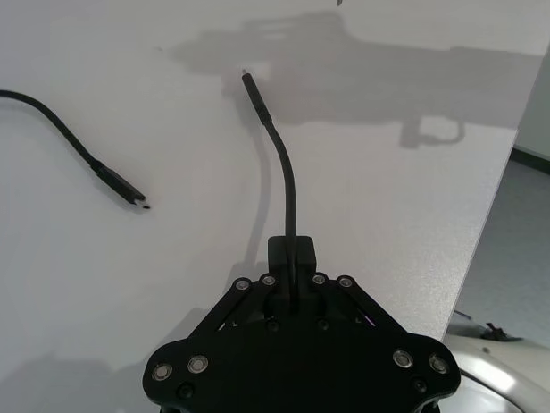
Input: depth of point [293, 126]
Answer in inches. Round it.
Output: Depth: 9 inches.
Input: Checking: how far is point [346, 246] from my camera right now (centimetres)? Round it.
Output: 20 centimetres or so.
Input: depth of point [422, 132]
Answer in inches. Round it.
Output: Roughly 10 inches from the viewpoint.
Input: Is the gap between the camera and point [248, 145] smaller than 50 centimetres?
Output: yes
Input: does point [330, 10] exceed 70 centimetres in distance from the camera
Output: no
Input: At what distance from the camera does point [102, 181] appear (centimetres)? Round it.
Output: The camera is 20 centimetres from point [102, 181].
